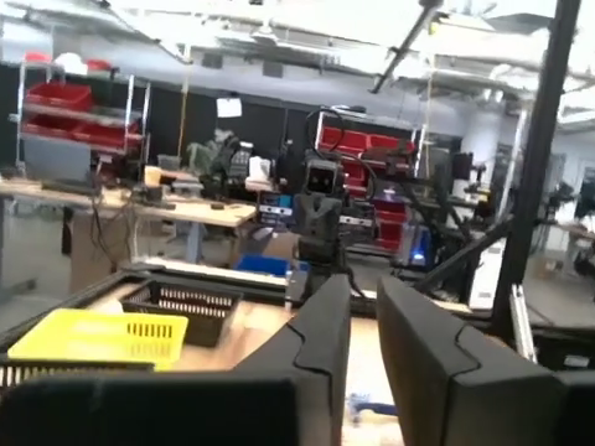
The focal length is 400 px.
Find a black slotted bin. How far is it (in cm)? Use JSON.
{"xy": [185, 299], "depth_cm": 66.2}
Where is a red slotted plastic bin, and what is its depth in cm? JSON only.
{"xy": [61, 94], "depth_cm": 365.7}
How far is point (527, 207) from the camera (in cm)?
73.6
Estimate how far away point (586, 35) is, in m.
3.332
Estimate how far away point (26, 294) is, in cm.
247.9
